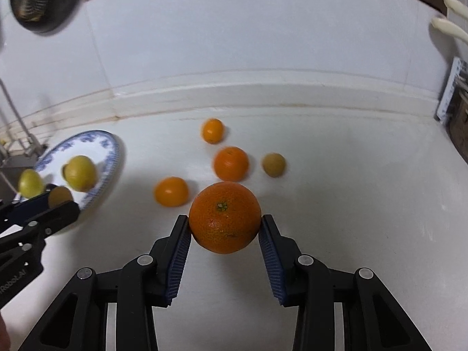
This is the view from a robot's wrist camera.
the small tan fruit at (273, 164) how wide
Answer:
0.029 m, roughly.
